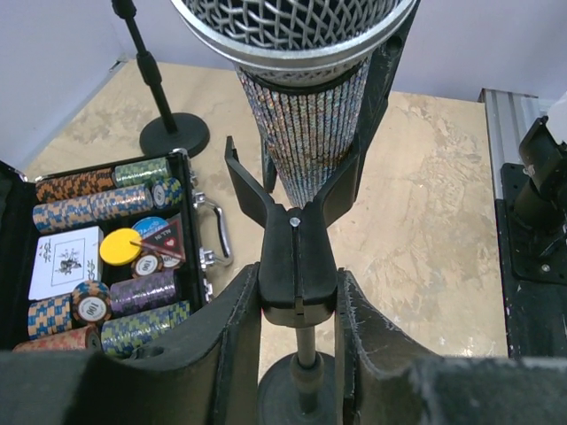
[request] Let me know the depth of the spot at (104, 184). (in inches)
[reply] 20.8 in
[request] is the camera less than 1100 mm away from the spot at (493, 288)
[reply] Yes
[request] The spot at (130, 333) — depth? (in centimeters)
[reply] 39.2 cm
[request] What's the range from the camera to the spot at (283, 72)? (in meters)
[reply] 0.103 m
